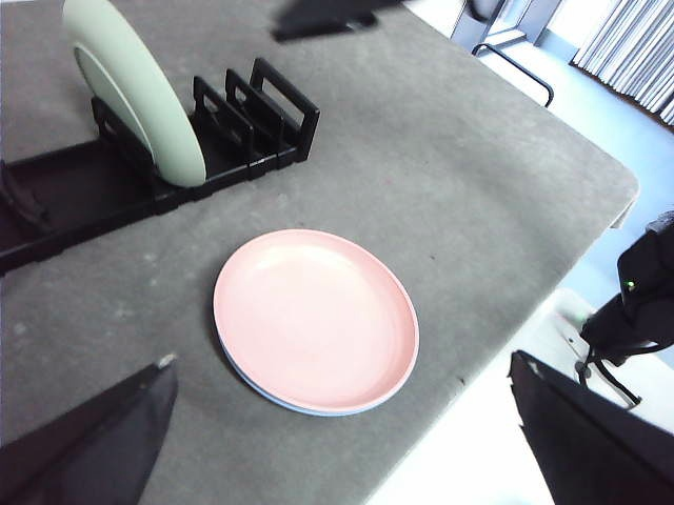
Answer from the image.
### Which sits in front relative to the camera, the green plate seen at column 137, row 95 or the rack seen at column 158, row 168?
the green plate

### How wide is the pink plate seen at column 316, row 321 from the gripper's point of view?
approximately 7.8in

### Let me check the distance from the pink plate seen at column 316, row 321 to the green plate seen at column 137, row 95.
approximately 10.1in

